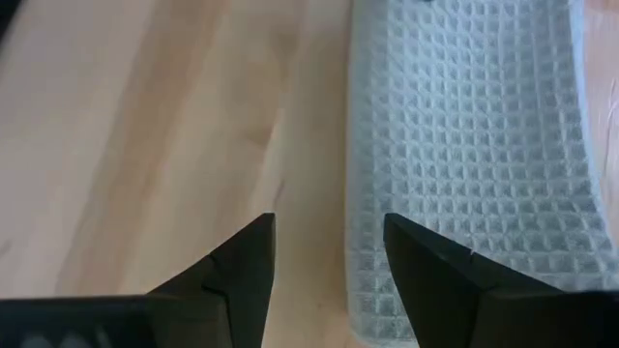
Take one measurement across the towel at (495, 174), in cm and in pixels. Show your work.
Actual size ≈ 10.3 cm
Edges: (347, 174), (588, 174)
Size in the image = 588 - 347 = 241 px
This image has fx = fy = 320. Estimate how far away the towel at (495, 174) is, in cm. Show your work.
Depth = focal length × actual size / size in the image = 320 × 10.3 / 241 = 13.7 cm
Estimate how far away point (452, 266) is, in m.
0.07
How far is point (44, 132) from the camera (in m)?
0.15
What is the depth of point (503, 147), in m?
0.15
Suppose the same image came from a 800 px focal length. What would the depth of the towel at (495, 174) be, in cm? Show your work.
Depth = focal length × actual size / size in the image = 800 × 10.3 / 241 = 34.2 cm
